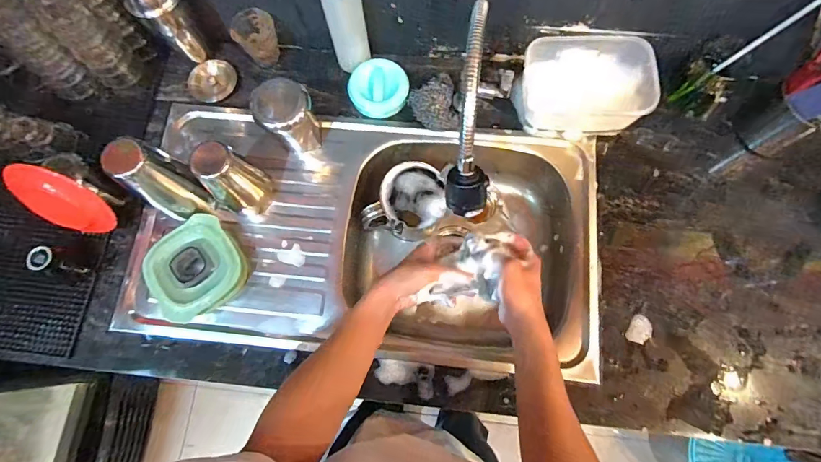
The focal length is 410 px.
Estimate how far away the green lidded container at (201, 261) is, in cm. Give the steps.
Edge pixels: (148, 295), (237, 242)
Real size ≈ 15.9 cm
Apparent size = √((237 − 148)² + (295 − 242)²) = 104 px
Depth = focal length × real size ÷ apparent size = 410 × 15.9 ÷ 104 = 62.7 cm
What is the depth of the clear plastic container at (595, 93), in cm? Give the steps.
Edge pixels: (511, 92), (661, 92)
Real size ≈ 25.0 cm
Apparent size = 661 − 511 = 150 px
Depth = focal length × real size ÷ apparent size = 410 × 25.0 ÷ 150 = 68.3 cm
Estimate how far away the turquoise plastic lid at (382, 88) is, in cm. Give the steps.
Edge pixels: (347, 87), (410, 87)
Real size ≈ 11.1 cm
Apparent size = 410 − 347 = 63 px
Depth = focal length × real size ÷ apparent size = 410 × 11.1 ÷ 63 = 72.2 cm
